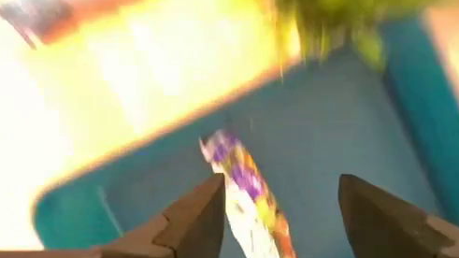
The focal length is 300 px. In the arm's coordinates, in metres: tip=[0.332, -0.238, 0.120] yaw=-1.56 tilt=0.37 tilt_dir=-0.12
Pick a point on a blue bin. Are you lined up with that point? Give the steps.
Blue bin: at (335, 121)
Spot straight below the gripper: (260, 170)
Gap right in the image ≈ 0.058 m
Gap up in the image ≈ 0.036 m
Image right, in the arm's axes = (cos(yaw), sin(yaw)) = (cos(-1.56), sin(-1.56)) = (0.011, -1.000)
Image up, in the arm's axes = (-sin(yaw), cos(yaw)) = (1.000, 0.011)
Move = gap right * image right + gap up * image up = 0.058 * (0.011, -1.000) + 0.036 * (1.000, 0.011) = (0.037, -0.058) m
New position = tip + move = (0.332, -0.238) + (0.037, -0.058) = (0.369, -0.296) m
Length of the move = sqrt(0.037^2 + (-0.058)^2) = 0.069 m
Lined up (within 0.02 m)? 0.069 >= 0.02, so no
